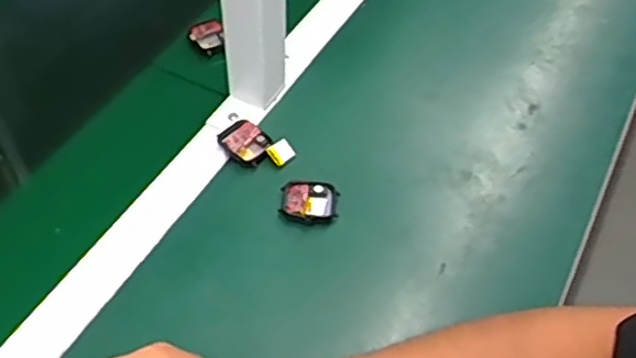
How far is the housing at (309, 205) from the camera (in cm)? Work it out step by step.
Opposite edges: (280, 202), (337, 202)
Physical size ≈ 4.7 cm
Size in the image = 337 - 280 = 57 px
Focal length ≈ 680 px
Depth = focal length * physical size / size in the image = 680 * 4.7 / 57 = 56.1 cm
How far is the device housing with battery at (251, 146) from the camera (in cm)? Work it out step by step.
Opposite edges: (223, 131), (287, 162)
Physical size ≈ 6.4 cm
Size in the image = sqrt((287 - 223)^2 + (162 - 131)^2) = 71 px
Depth = focal length * physical size / size in the image = 680 * 6.4 / 71 = 61.3 cm
